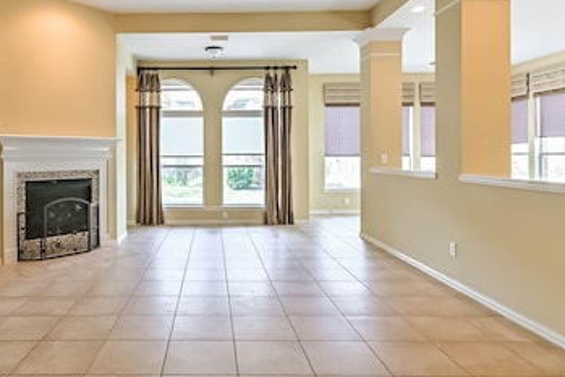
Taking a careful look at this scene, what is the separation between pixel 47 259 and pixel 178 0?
347 centimetres

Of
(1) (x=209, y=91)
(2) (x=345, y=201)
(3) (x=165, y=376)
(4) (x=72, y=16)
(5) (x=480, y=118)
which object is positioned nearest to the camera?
(3) (x=165, y=376)

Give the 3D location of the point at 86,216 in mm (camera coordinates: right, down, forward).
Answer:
(-2527, 359, 5470)

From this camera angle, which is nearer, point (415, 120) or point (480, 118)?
point (480, 118)

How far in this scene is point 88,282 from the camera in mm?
4122

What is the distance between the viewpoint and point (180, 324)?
3221 millimetres

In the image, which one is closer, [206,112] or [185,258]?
[185,258]

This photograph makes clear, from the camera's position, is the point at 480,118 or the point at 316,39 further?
the point at 316,39

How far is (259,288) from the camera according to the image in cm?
417

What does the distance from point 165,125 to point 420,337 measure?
5.79 meters

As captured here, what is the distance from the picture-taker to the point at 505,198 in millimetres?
3640

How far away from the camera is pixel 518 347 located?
126 inches

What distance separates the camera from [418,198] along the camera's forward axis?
16.3ft

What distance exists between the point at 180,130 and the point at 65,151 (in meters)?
2.92

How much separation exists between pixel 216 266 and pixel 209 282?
2.04 ft

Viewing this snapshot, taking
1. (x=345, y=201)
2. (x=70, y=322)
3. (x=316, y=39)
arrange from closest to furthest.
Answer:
(x=70, y=322)
(x=316, y=39)
(x=345, y=201)

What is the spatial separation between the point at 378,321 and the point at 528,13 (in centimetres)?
485

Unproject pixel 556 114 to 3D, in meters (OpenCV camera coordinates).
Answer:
(4.83, -1.41, 9.08)

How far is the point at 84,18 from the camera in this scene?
5.15 m

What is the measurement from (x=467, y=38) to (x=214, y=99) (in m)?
4.66

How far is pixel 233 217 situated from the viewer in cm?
796

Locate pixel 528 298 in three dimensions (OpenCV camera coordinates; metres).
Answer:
(1.62, 0.72, 3.51)

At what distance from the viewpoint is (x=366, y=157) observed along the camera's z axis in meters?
6.34
